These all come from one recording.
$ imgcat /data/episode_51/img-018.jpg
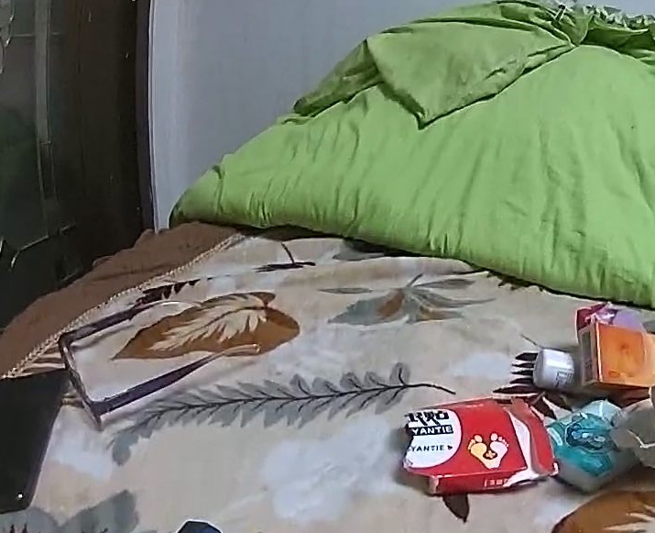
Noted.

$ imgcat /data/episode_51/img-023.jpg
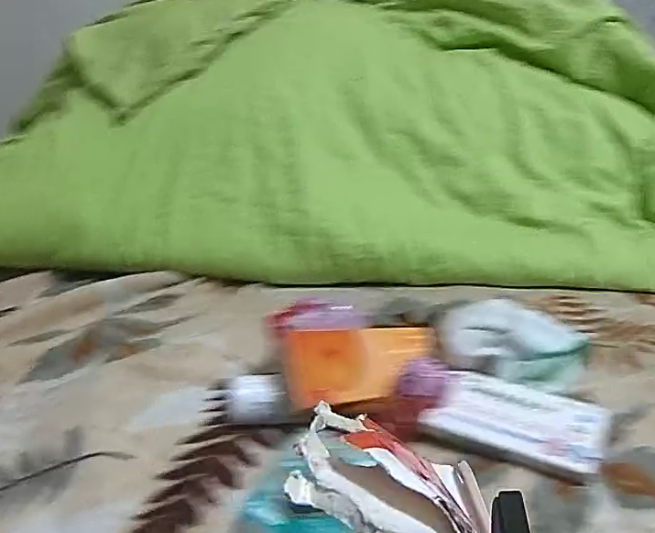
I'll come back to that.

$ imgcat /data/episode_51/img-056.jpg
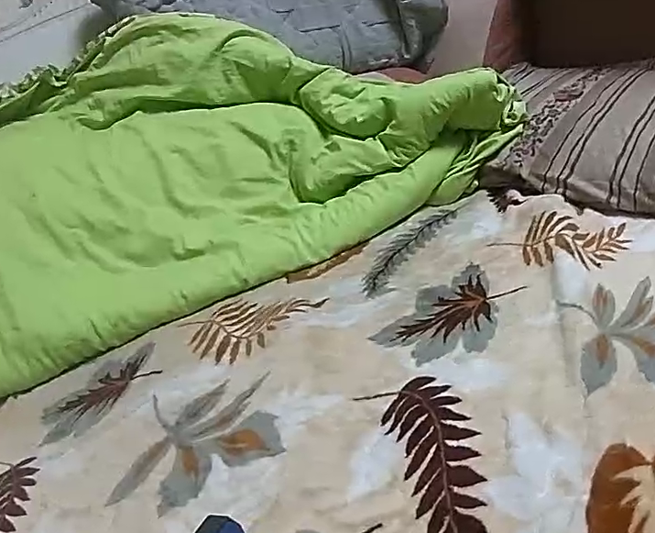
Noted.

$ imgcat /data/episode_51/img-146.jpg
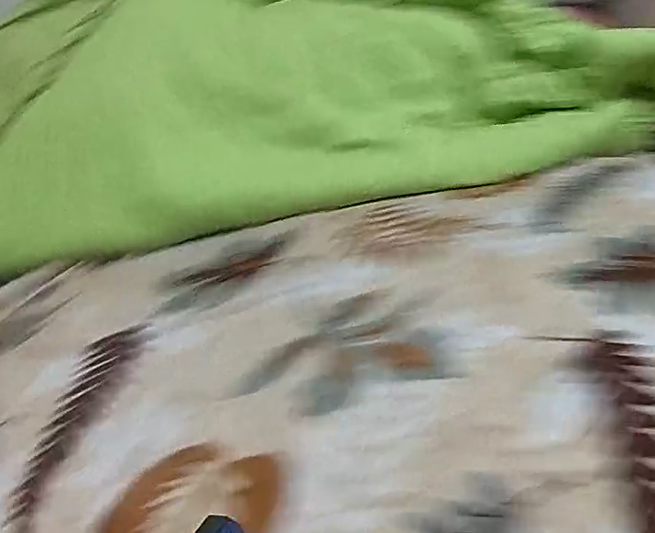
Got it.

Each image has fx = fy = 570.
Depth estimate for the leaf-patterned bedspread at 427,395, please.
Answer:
approx. 333 mm
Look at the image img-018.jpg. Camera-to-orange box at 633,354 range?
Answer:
approx. 365 mm
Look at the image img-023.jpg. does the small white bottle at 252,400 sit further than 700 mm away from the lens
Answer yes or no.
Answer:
no
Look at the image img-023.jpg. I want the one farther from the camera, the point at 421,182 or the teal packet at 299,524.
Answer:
the point at 421,182
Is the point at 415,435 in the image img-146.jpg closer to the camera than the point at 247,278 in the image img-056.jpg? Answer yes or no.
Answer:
yes
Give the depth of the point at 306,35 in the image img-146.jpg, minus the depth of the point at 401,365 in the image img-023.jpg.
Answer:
398 mm
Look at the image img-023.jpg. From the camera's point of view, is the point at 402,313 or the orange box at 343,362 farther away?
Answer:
the point at 402,313
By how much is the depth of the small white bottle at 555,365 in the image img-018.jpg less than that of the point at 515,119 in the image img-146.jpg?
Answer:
315 mm
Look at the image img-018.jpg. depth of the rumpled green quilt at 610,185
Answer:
approx. 629 mm
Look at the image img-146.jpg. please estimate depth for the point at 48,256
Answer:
approx. 610 mm
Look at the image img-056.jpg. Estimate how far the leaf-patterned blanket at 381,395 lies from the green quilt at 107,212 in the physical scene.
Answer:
approx. 508 mm
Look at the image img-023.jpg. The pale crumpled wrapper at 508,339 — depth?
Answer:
approx. 348 mm
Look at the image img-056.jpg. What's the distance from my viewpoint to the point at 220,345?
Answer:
approx. 569 mm
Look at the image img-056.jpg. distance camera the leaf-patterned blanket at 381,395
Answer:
approx. 410 mm
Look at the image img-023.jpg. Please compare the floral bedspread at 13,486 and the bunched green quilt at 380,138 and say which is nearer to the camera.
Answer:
the floral bedspread
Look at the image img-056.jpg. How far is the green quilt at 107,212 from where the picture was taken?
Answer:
approx. 736 mm
